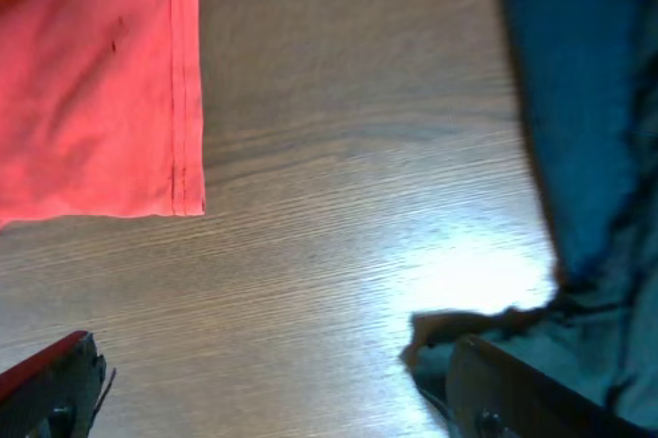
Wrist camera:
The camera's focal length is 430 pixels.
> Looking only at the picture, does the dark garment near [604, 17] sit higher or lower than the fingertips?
higher
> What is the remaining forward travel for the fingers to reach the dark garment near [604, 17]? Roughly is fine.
0.16 m
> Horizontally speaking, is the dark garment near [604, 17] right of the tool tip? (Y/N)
Y
